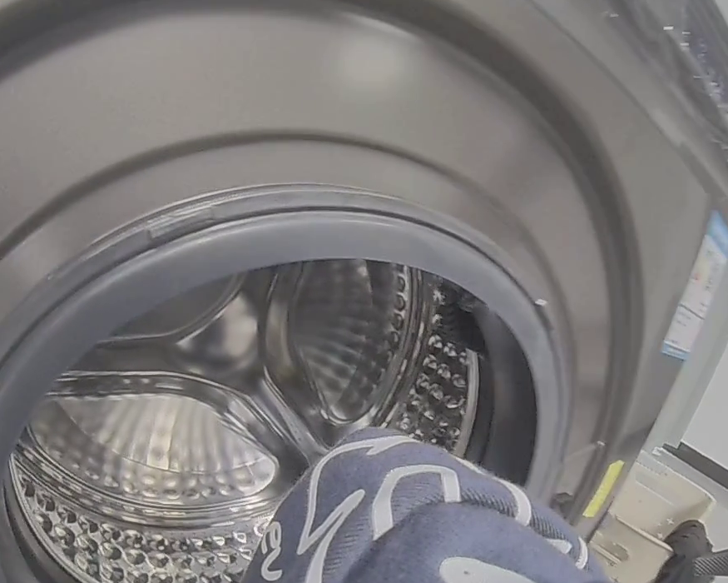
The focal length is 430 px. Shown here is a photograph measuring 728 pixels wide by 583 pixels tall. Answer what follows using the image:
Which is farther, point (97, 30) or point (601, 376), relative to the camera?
point (601, 376)

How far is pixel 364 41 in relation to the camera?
13.6 cm

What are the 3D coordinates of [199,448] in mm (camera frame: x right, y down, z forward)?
(-191, 172, 453)

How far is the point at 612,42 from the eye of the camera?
0.17m

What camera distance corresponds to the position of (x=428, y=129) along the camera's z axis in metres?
0.16

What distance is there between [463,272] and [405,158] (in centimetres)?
5.1

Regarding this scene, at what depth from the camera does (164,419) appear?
0.43 m

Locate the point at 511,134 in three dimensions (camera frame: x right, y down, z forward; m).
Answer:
(0.059, -0.066, 0.170)

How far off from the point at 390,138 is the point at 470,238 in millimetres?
51

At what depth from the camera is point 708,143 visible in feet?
0.73

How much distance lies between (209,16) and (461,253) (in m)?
0.12

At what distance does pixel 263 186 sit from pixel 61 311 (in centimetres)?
7.0

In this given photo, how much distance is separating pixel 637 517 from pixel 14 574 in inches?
41.33

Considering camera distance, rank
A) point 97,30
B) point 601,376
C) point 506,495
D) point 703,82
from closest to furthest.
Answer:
1. point 506,495
2. point 97,30
3. point 703,82
4. point 601,376

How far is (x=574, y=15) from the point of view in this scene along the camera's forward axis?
15.3 centimetres

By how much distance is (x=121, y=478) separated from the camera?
1.335 ft

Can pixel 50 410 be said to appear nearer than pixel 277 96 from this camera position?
No

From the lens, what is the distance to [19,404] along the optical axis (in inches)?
4.34

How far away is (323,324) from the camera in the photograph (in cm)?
48.7

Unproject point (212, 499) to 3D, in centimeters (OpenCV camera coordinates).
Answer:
(-18.5, 24.0, 46.0)

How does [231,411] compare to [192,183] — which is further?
[231,411]

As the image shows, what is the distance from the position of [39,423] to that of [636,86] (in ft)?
1.81

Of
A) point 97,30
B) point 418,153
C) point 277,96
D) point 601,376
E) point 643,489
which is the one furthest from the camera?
point 643,489
